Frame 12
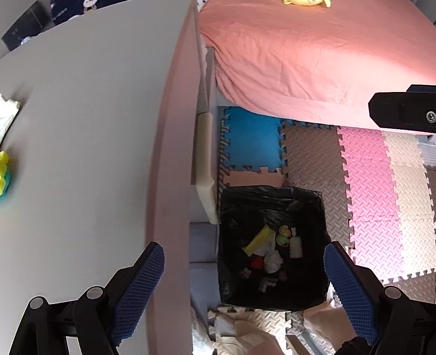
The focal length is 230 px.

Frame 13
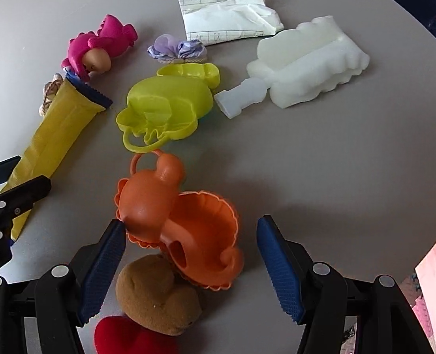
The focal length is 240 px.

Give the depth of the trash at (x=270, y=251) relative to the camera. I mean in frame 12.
About 78.8 cm.
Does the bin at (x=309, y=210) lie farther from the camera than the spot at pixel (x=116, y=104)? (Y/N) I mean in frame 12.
Y.
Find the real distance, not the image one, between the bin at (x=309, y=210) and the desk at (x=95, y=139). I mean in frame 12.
About 71.3 cm.
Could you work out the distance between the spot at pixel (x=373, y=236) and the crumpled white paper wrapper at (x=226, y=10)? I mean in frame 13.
About 19.1 cm.
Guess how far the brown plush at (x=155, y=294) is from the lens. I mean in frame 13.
About 10.3 cm.
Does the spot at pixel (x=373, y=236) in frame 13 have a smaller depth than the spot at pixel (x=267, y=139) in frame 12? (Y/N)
Y.
